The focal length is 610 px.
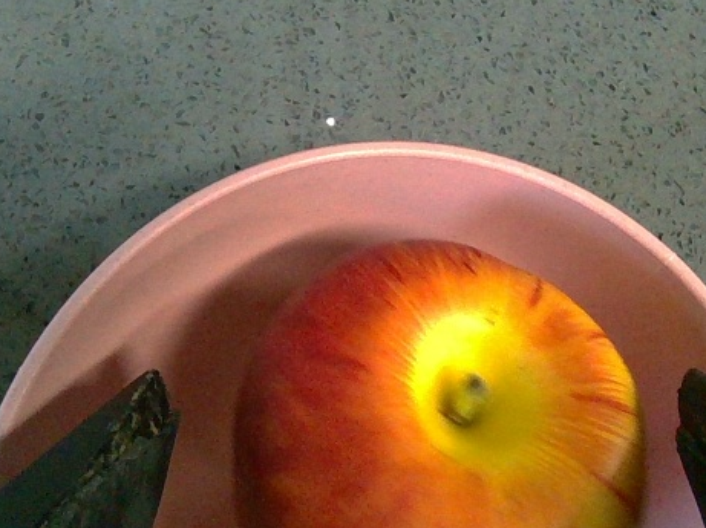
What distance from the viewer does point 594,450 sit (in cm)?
8.8

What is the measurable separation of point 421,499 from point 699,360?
61mm

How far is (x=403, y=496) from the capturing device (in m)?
0.083

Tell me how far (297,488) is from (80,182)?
12.2 centimetres

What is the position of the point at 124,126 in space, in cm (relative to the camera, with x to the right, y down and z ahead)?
(-6.7, -4.0, 17.8)

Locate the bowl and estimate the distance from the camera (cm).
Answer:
[253, 234], 11.8 cm

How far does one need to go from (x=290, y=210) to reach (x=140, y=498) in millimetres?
56

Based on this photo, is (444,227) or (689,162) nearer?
(444,227)

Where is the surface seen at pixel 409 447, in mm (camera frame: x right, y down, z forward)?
(8, 26, 86)

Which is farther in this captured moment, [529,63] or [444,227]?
[529,63]

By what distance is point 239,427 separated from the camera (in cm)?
9.8

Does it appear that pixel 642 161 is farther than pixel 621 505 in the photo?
Yes

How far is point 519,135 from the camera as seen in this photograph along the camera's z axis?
0.187m

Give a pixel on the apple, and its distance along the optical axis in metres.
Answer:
(443, 427), 0.088 metres

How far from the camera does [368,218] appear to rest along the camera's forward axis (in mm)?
123

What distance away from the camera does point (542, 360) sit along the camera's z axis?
0.093 metres

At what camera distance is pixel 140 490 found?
8.7cm

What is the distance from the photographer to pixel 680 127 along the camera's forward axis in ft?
0.630

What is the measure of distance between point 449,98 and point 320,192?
9.1 centimetres
